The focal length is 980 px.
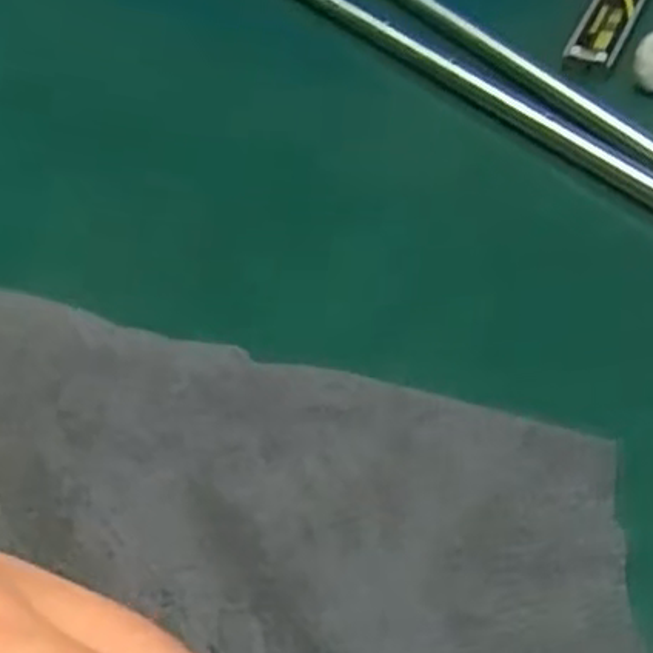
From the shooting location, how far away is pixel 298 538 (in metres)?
0.188

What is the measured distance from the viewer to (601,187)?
0.281 m

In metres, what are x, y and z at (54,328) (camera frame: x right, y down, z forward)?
(-0.058, 0.001, 0.213)

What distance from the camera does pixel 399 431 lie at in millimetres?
205

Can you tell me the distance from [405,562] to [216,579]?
0.036m

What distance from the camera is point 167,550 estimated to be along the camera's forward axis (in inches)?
7.34

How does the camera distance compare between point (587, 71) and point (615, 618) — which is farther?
point (587, 71)

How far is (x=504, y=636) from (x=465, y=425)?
0.047 metres

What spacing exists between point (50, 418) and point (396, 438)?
0.071 meters

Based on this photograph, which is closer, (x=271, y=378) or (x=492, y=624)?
(x=492, y=624)

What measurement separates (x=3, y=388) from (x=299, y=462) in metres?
0.064

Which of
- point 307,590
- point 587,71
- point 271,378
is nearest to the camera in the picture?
point 307,590

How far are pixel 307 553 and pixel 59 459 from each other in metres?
0.053

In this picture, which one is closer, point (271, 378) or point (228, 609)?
point (228, 609)

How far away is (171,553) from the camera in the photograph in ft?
0.610

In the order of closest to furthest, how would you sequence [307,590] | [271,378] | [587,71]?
[307,590] < [271,378] < [587,71]

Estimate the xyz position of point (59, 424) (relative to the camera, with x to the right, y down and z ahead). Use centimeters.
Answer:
(-5.4, 2.0, 19.9)

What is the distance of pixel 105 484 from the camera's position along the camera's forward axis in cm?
19.2

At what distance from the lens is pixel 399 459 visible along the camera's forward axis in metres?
0.203

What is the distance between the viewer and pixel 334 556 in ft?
0.607

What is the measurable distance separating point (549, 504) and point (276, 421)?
0.191 feet

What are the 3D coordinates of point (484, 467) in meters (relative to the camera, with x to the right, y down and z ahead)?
(0.033, 0.030, 0.203)

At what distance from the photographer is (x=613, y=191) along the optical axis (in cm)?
27.7
